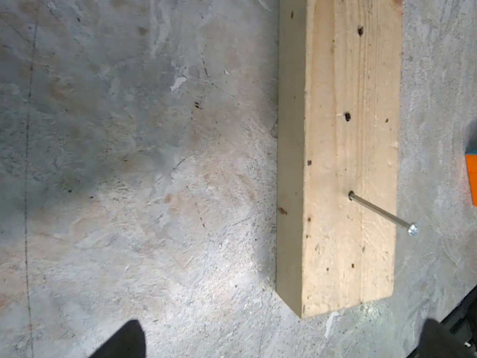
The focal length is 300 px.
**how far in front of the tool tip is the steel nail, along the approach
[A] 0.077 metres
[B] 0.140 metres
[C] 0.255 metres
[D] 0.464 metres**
A

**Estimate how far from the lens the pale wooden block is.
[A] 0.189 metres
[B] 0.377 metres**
A

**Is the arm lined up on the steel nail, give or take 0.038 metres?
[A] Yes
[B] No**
B

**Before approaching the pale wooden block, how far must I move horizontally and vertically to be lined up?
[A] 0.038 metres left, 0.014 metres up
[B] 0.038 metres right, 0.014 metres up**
B

